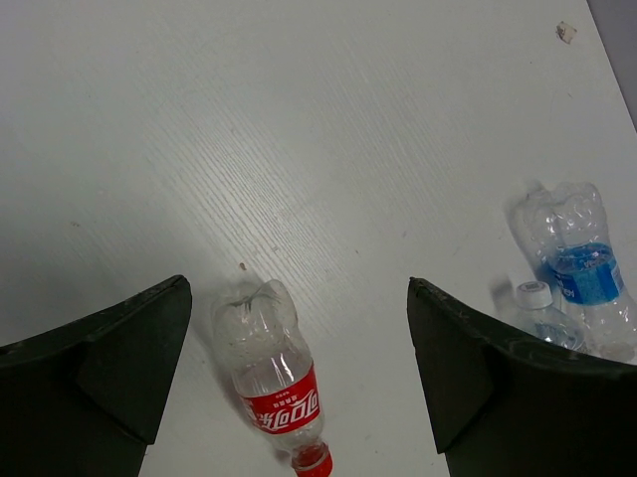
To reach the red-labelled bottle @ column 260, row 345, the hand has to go left.
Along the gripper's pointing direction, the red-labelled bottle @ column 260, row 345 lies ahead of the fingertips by 0.028 m.
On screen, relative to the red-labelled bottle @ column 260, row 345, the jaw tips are higher.
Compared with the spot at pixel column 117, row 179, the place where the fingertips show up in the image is lower.
